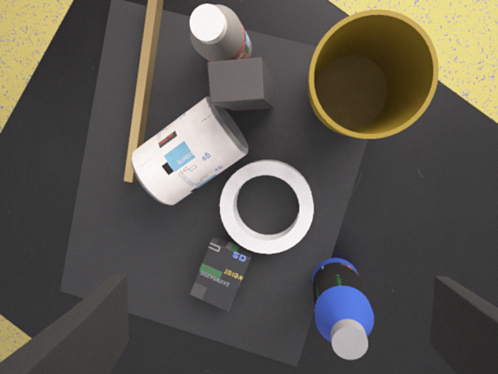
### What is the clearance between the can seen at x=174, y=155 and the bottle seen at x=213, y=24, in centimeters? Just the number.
3.3

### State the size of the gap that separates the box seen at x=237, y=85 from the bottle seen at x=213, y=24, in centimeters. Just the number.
1.1

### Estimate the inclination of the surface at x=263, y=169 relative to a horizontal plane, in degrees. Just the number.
0

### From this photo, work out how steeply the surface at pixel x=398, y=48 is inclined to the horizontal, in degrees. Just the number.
89

